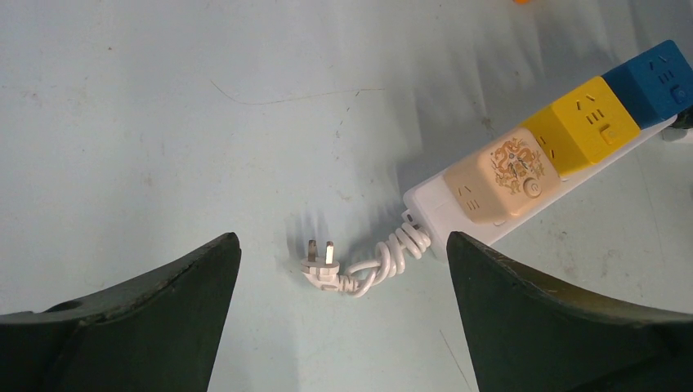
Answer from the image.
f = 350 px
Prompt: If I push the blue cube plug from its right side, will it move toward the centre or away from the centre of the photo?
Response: Toward the centre.

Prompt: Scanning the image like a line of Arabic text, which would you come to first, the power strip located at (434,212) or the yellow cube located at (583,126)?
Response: The yellow cube.

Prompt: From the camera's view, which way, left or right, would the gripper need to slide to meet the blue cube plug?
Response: Right.

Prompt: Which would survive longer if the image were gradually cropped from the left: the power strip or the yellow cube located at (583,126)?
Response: The yellow cube.

